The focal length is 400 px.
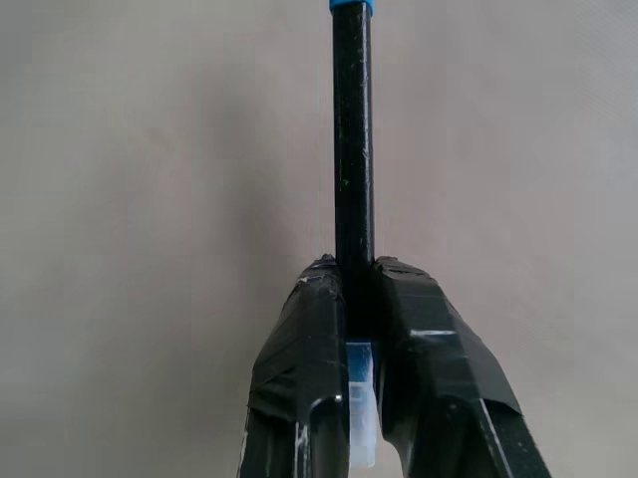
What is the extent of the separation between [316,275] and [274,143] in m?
0.060

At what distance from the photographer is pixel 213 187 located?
135 millimetres

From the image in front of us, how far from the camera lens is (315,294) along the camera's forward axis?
0.238ft

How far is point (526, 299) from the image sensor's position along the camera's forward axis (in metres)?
0.114

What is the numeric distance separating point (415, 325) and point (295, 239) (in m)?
0.062

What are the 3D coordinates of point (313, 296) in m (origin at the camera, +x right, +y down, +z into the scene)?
(0.000, 0.010, 0.072)

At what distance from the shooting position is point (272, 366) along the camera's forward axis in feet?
0.202

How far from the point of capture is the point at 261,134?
12.8 cm

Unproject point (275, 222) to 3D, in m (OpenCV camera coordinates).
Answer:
(-0.012, -0.005, 0.124)

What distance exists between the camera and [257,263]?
0.411 ft

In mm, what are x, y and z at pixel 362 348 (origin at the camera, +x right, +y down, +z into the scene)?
(10, 23, 84)

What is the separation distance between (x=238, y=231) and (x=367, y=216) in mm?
56

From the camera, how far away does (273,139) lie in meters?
0.125

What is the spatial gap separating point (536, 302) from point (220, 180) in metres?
0.106

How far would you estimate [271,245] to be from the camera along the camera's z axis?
0.408 ft

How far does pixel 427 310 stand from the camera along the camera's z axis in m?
0.068

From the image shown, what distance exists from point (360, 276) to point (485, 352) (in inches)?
1.20
